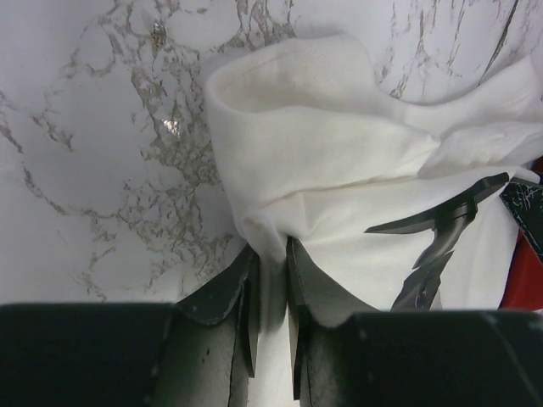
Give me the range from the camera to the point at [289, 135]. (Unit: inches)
~5.2 in

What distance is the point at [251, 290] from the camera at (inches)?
~3.7 in

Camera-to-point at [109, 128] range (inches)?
~4.0 in

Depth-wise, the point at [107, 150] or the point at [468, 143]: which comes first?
The point at [107, 150]

